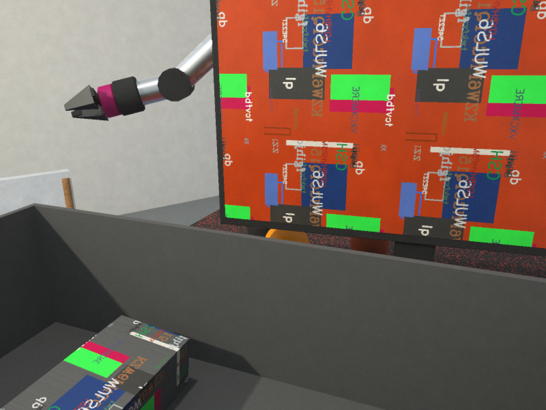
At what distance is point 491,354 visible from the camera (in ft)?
1.330

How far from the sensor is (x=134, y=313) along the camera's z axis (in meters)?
0.559

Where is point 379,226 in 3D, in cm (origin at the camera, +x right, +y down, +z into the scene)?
(14.8, 3.0, 63.2)

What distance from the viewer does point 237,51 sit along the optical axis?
0.613 m

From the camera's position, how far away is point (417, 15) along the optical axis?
53.9cm

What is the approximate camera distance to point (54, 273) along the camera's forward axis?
592mm

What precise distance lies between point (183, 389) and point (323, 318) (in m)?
0.174

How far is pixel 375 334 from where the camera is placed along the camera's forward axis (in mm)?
443

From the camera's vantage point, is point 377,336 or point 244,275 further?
point 244,275

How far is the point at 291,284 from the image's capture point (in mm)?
461

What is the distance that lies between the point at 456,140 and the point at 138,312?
0.446m

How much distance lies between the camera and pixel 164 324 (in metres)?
0.545

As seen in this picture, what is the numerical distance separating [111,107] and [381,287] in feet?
1.997

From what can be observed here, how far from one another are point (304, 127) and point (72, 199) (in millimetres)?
1395

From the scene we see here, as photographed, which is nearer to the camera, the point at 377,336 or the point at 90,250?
the point at 377,336

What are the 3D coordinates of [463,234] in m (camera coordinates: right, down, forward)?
(0.252, 0.038, 0.603)

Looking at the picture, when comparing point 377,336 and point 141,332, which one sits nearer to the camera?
point 377,336
